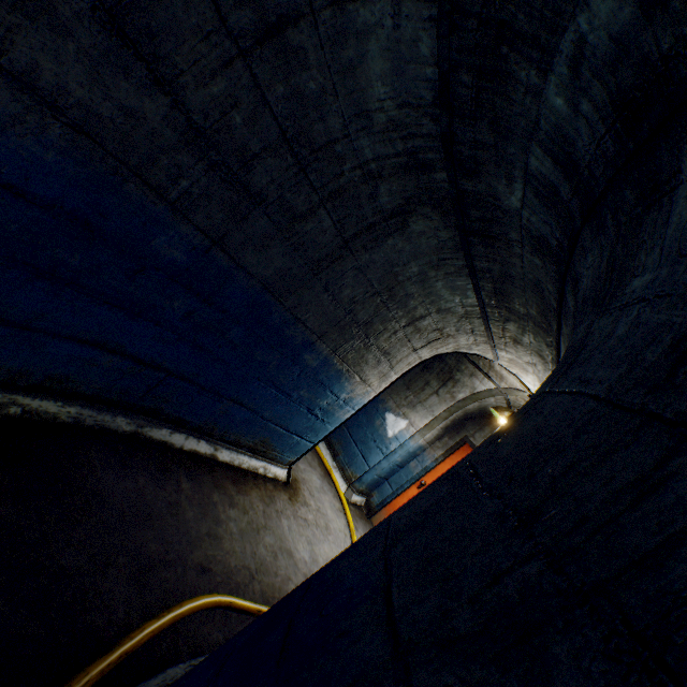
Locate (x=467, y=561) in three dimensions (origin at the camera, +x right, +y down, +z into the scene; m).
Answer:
(0.25, 0.45, 0.70)

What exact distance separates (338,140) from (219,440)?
2813mm

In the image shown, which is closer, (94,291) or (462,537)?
(462,537)

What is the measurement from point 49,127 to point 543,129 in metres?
1.91

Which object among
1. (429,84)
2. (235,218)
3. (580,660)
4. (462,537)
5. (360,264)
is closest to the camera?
(580,660)

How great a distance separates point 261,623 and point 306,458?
14.3 feet

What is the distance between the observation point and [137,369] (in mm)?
2410

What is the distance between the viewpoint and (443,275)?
3014mm

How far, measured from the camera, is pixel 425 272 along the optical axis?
9.86 feet

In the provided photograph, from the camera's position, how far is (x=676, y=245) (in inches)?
34.9

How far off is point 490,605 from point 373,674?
0.26 metres

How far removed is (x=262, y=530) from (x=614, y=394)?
331 cm

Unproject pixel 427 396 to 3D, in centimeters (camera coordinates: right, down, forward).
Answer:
(143, 90, 582)

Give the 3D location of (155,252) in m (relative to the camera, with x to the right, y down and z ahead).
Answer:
(-1.03, -0.50, 1.88)

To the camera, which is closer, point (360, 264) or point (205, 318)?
point (205, 318)

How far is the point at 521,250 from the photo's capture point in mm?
2266

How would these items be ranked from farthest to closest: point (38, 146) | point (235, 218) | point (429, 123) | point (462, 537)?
1. point (235, 218)
2. point (429, 123)
3. point (38, 146)
4. point (462, 537)

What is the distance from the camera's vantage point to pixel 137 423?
8.89 feet

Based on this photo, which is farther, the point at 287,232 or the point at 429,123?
the point at 287,232

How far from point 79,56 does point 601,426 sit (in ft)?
6.04

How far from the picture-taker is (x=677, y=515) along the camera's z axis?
0.52 m

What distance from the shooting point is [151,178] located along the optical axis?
1.59 metres

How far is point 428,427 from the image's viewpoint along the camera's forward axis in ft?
18.4
